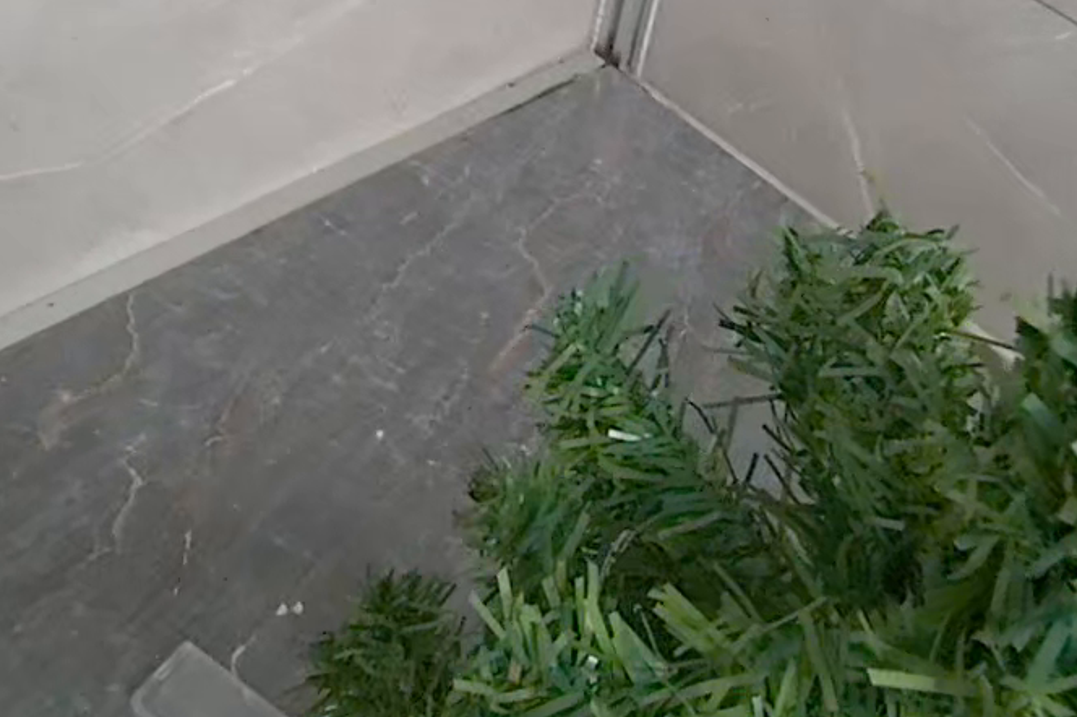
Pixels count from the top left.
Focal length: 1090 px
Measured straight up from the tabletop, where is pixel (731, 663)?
Pixel (731, 663) is 0.295m above the tabletop.
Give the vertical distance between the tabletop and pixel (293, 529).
Measured up from the tabletop, pixel (293, 529) is at 0.000m.
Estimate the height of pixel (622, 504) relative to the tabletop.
Pixel (622, 504) is 0.269m above the tabletop.
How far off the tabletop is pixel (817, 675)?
Relative to the tabletop, the height of pixel (817, 675) is 0.301m.
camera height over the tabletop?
The camera is 0.475m above the tabletop.
